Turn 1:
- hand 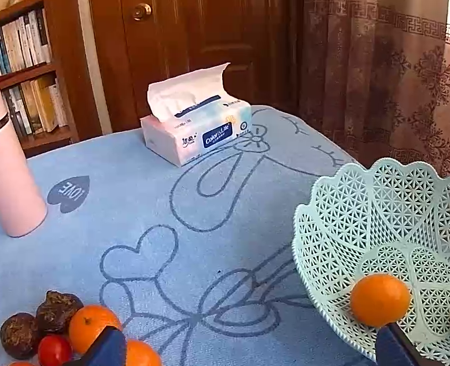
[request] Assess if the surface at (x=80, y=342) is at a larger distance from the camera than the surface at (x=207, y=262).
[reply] Nope
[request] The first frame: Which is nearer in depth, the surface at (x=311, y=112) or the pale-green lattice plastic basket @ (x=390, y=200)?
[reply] pale-green lattice plastic basket @ (x=390, y=200)
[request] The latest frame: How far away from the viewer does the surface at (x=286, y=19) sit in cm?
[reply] 113.0
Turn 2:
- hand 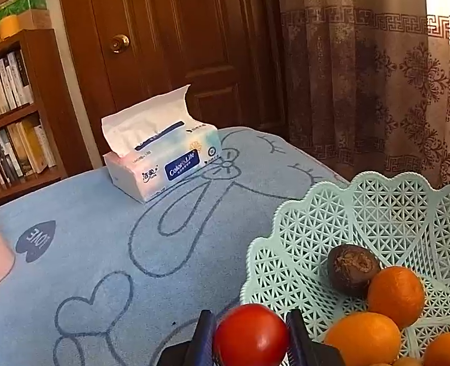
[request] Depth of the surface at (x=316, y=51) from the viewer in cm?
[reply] 80.4
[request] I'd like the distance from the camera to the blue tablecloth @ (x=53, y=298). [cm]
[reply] 24.9
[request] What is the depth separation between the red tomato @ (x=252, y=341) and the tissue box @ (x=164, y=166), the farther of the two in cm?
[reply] 27.1
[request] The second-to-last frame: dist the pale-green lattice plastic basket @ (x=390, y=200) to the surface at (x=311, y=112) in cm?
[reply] 81.2
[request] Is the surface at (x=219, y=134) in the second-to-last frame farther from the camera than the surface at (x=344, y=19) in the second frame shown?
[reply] Nope
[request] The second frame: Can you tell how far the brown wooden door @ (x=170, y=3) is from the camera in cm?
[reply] 105.5
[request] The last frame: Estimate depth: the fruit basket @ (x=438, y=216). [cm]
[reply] 21.6
